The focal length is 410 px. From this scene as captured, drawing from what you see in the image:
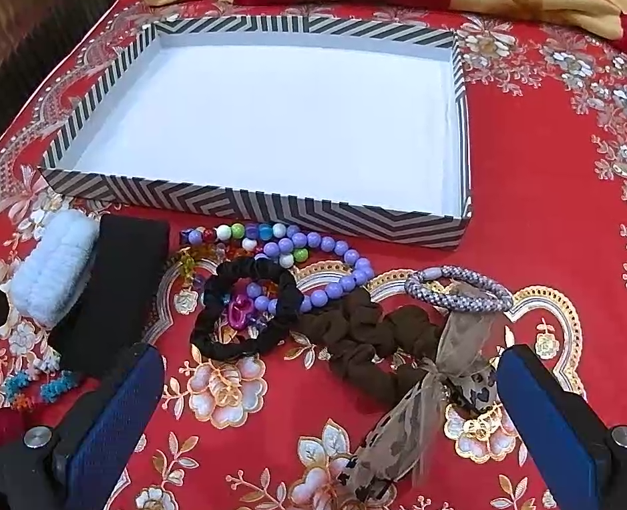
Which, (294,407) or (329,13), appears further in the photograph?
(329,13)

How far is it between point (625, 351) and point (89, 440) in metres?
0.290

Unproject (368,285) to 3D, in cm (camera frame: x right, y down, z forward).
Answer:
(3.4, 1.9, 25.1)

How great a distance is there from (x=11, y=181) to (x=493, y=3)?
0.575m

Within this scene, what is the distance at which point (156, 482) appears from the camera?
0.648ft

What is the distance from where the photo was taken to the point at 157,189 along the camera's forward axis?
0.866 feet

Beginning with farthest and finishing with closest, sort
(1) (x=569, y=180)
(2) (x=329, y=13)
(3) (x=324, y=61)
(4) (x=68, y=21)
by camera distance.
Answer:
(4) (x=68, y=21)
(2) (x=329, y=13)
(3) (x=324, y=61)
(1) (x=569, y=180)

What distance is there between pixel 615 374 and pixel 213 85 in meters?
0.408

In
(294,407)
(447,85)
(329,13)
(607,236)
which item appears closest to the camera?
(294,407)

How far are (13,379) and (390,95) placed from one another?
37.8 centimetres

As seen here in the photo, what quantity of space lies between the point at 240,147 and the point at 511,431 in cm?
27.9

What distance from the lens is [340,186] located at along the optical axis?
0.290 m

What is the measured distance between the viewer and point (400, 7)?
1.411 ft

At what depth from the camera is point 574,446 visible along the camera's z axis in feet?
0.215

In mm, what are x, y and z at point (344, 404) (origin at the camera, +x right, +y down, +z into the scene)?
(17, 83, 217)

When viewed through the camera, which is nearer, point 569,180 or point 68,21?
point 569,180

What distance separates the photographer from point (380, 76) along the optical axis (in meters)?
0.354

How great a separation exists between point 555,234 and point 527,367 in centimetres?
20.8

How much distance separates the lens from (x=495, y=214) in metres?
0.272

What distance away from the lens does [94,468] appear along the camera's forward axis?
0.070 m

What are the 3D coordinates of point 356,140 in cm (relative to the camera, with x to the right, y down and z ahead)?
(3.3, -8.9, 31.2)

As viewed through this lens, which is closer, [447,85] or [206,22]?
[447,85]

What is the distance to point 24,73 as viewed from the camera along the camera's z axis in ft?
1.589
